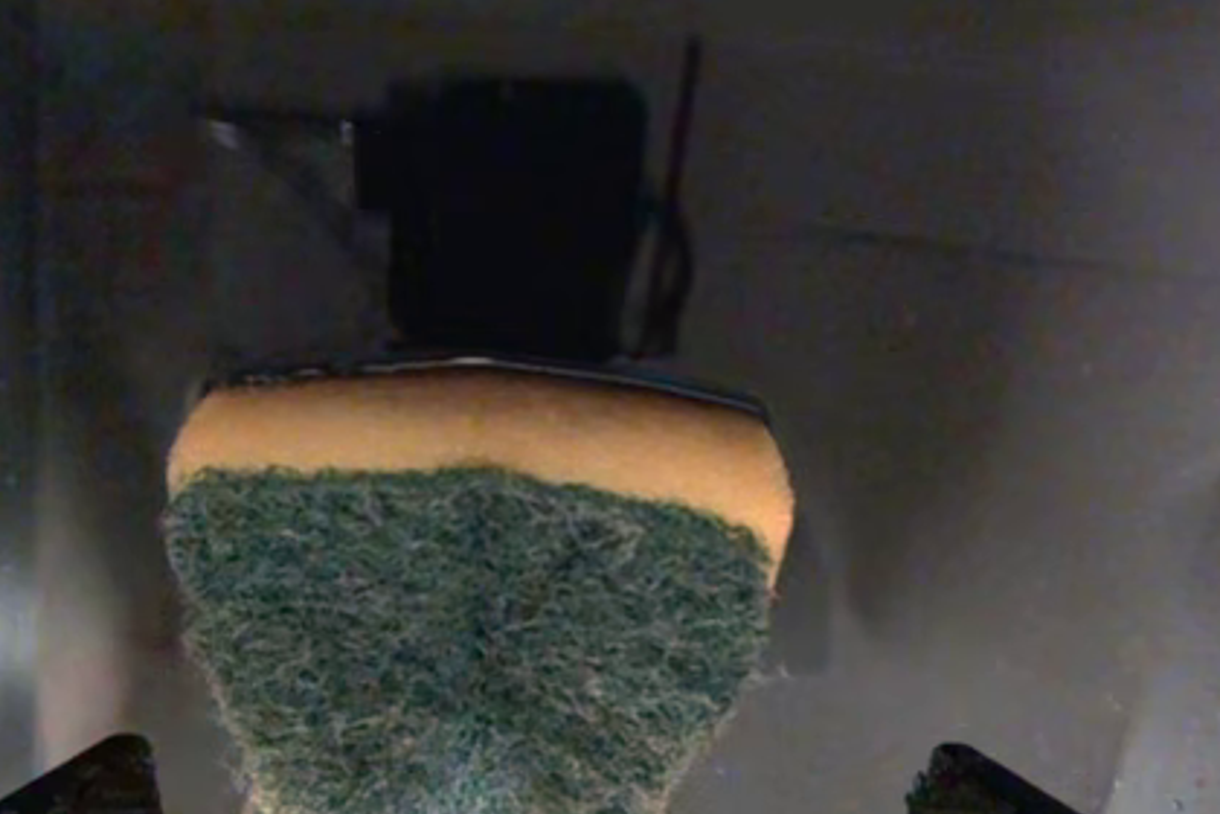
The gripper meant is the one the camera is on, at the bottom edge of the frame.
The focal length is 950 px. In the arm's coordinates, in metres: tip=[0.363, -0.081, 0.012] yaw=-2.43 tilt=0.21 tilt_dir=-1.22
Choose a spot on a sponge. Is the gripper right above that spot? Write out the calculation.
Sponge: at (477, 545)
Going straight down, the gripper lands at: (526, 790)
Gap right in the image ≈ -0.004 m
Gap up in the image ≈ 0.029 m
Image right, in the arm's axes = (cos(yaw), sin(yaw)) = (cos(-2.43), sin(-2.43)) = (-0.757, -0.653)
Image up, in the arm's axes = (-sin(yaw), cos(yaw)) = (0.653, -0.757)
Move = gap right × image right + gap up × image up = -0.004 × (-0.757, -0.653) + 0.029 × (0.653, -0.757) = (0.022, -0.019) m
Goal = tip + move = (0.363, -0.081) + (0.022, -0.019) = (0.385, -0.100) m
Length of the move = √(0.022² + (-0.019)²) = 0.029 m
Lined up (within 0.02 m)? 0.029 ≥ 0.02, so no
